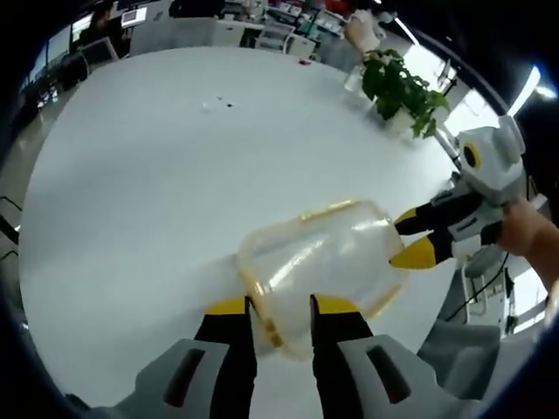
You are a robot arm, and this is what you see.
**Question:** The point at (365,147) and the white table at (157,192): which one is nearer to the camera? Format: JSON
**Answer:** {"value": "white table at (157,192)"}

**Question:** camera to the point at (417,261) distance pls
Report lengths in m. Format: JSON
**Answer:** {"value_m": 0.14}

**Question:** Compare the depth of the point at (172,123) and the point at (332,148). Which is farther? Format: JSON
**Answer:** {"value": "point at (332,148)"}

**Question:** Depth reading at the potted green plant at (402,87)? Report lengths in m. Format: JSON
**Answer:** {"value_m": 0.41}

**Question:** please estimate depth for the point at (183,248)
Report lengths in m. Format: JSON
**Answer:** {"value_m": 0.18}

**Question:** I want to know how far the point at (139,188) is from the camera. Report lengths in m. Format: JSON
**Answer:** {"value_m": 0.18}

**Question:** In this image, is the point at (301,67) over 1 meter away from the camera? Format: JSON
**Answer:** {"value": false}

